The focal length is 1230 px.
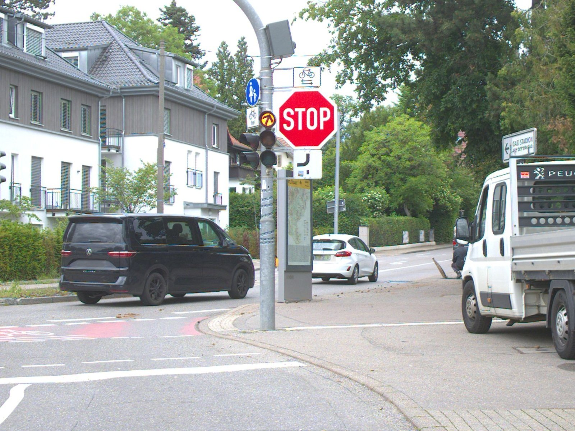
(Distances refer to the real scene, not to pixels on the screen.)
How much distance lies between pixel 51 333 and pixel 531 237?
23.5 feet

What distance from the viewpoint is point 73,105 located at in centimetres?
5925

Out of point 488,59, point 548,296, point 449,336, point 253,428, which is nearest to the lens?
point 253,428

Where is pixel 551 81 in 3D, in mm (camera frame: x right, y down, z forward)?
(4913, -2482, 22971)

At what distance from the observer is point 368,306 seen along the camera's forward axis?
22.1 m

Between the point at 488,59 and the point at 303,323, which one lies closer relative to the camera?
the point at 303,323

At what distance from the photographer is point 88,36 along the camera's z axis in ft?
243

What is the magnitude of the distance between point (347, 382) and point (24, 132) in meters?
45.0

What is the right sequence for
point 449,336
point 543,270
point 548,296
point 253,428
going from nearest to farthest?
point 253,428
point 543,270
point 548,296
point 449,336

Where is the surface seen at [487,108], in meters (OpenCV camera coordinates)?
(4.56, -2.42, 28.02)

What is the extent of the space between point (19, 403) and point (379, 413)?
9.67ft

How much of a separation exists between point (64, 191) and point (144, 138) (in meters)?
11.1

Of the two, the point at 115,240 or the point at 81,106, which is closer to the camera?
the point at 115,240

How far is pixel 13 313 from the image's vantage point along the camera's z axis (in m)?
21.7

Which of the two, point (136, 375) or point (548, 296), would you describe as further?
point (548, 296)

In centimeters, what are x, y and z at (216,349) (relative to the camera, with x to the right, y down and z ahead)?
(-87, 162, 1490)

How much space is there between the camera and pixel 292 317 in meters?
20.3

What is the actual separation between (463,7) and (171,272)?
27.8 feet

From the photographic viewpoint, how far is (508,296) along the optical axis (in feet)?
49.6

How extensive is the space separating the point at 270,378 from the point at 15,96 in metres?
44.2

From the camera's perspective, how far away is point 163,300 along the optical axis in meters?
25.5

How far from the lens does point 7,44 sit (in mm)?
52081

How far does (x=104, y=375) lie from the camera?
12.1m
